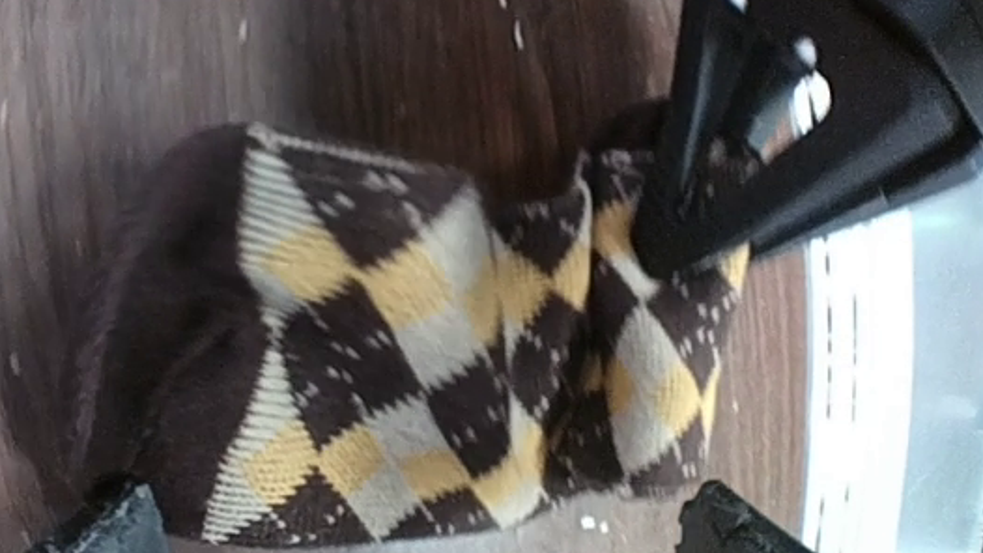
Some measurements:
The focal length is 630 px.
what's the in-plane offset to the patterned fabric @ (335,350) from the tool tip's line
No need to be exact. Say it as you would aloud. Left one inch / up one inch
